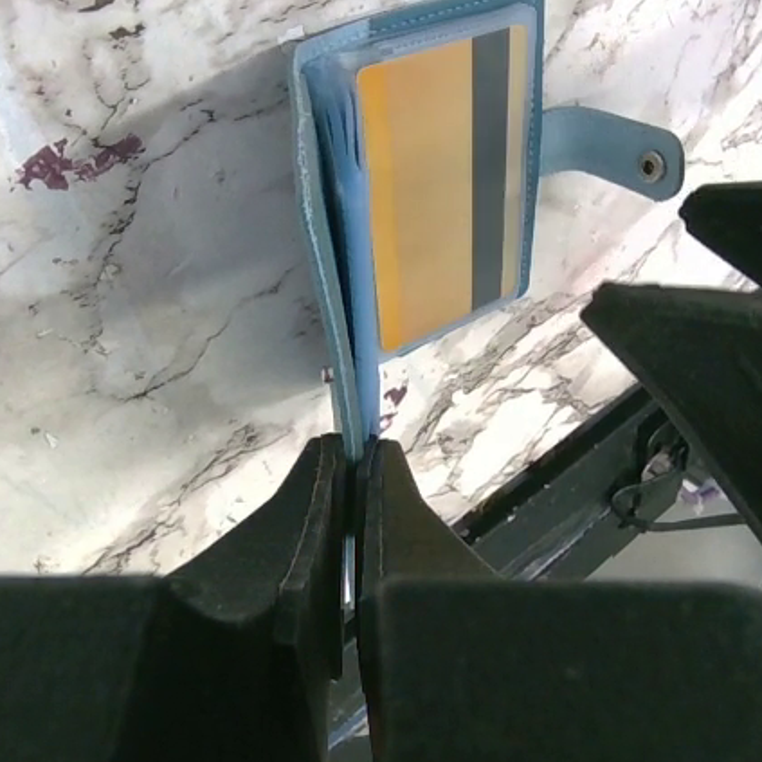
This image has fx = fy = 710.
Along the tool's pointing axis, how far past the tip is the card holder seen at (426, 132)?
Approx. 3.3 inches.
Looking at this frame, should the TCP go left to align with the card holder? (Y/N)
N.
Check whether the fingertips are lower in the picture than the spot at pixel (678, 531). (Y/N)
N.
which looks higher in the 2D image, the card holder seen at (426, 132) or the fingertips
The card holder seen at (426, 132).
